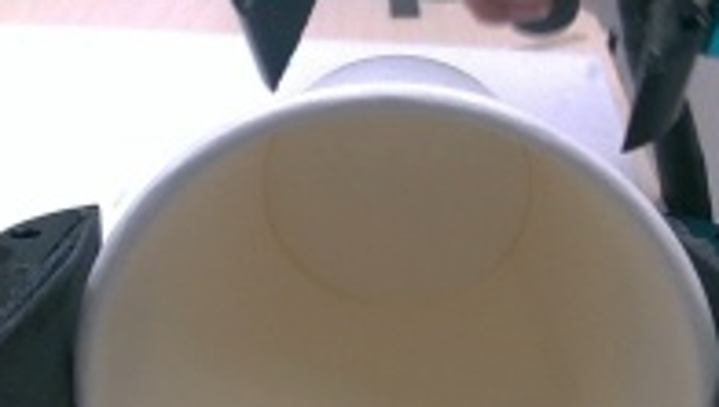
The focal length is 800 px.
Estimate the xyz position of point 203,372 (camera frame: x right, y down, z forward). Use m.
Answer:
(-0.022, 0.024, 0.111)

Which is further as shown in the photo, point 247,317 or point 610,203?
point 247,317

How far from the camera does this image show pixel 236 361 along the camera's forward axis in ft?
0.403

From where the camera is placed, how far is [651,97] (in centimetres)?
14.2

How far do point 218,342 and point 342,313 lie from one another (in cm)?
4.0

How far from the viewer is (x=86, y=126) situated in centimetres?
41.5

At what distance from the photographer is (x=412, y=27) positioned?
533mm

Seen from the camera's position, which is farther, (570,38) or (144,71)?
(570,38)

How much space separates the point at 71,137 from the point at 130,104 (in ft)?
0.140

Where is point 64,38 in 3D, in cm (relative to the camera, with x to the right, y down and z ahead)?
(-19.0, -10.6, 50.4)

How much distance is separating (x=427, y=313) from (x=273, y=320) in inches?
1.28

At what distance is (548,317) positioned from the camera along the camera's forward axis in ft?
0.417

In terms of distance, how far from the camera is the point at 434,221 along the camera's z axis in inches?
6.01

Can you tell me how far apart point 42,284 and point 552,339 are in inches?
3.05

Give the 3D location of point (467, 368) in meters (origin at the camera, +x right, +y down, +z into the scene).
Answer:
(0.018, 0.029, 0.138)

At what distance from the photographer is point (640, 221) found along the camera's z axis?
8.6cm

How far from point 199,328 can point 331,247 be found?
0.049 m

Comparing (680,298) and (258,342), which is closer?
(680,298)

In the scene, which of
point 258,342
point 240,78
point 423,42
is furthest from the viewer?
point 423,42

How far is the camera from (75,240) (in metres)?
0.088

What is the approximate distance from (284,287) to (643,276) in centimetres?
7.3

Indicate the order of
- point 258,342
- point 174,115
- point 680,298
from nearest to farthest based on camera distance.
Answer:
point 680,298 < point 258,342 < point 174,115

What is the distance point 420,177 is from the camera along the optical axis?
0.148m
